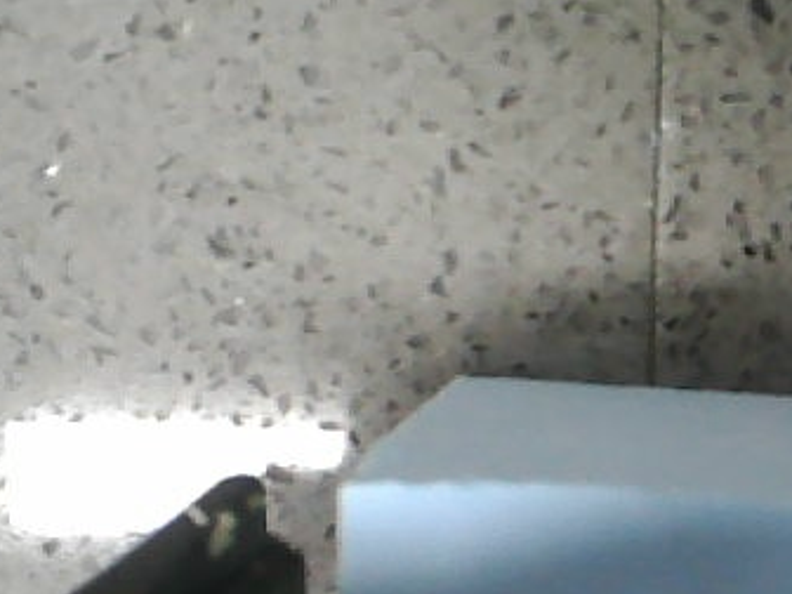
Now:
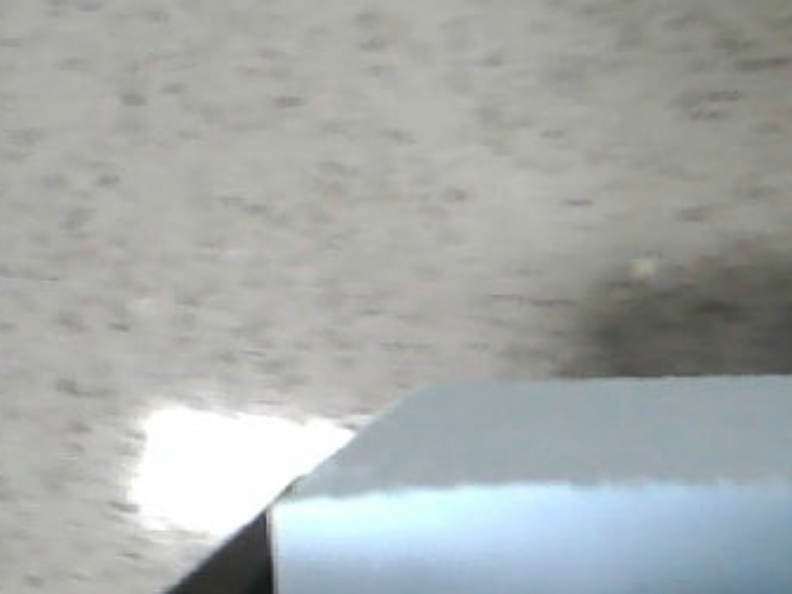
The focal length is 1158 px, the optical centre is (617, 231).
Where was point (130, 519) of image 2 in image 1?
out of view
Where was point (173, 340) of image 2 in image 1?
out of view
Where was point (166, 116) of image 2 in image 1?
out of view
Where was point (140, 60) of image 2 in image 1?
out of view
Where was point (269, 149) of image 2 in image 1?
out of view
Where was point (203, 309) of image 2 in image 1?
out of view
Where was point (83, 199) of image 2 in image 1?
out of view
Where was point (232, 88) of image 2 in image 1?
out of view
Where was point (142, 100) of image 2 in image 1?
out of view
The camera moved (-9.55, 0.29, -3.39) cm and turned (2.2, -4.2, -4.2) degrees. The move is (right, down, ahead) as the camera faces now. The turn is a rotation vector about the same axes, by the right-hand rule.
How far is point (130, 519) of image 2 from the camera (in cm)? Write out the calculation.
Same point in image 1: out of view, so can't triangulate
Estimated depth ~ 19.3 cm
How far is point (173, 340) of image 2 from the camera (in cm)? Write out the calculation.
Same point in image 1: out of view, so can't triangulate
Estimated depth ~ 19.4 cm
